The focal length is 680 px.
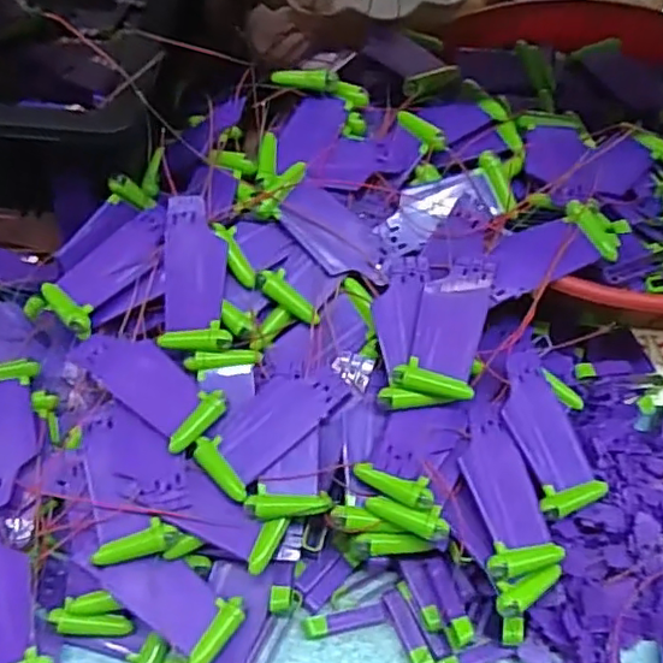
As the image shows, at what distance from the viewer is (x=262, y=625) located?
1.195ft

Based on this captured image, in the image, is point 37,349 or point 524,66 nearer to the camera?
point 37,349

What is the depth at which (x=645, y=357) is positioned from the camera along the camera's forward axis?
46.5 cm

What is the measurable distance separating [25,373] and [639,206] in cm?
40.7

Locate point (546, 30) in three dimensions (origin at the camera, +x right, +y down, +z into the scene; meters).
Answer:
(0.175, -0.244, 0.564)

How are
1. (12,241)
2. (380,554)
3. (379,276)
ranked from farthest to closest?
(12,241) → (379,276) → (380,554)

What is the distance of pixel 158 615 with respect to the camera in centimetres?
34.8

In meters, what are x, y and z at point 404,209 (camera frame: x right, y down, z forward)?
(0.044, -0.073, 0.412)

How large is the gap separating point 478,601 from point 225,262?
0.24 meters

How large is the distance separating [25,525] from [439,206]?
0.30 metres

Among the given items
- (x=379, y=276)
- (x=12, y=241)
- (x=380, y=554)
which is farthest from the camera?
(x=12, y=241)

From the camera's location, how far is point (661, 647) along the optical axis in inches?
14.44

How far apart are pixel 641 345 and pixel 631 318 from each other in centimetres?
2.1

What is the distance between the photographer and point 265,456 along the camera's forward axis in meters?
0.37

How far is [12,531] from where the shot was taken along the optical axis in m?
0.36

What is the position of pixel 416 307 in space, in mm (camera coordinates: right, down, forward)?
(49, -14, 394)

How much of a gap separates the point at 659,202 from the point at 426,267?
18.1cm

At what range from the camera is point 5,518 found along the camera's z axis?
365 mm

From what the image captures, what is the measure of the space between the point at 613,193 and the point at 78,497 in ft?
1.24

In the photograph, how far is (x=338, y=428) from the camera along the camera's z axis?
378 mm

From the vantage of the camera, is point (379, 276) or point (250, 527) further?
point (379, 276)

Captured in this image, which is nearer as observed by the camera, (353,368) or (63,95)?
(353,368)

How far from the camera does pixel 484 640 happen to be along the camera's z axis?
36.0cm
